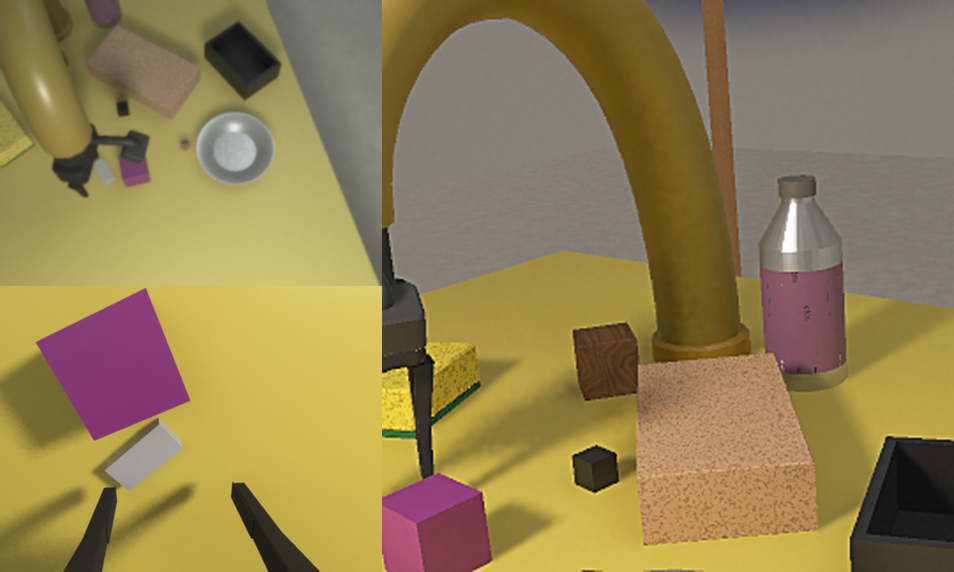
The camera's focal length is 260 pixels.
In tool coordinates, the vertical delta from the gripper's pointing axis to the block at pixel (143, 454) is 18 mm up.
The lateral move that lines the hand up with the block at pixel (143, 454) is 18 mm to the left.
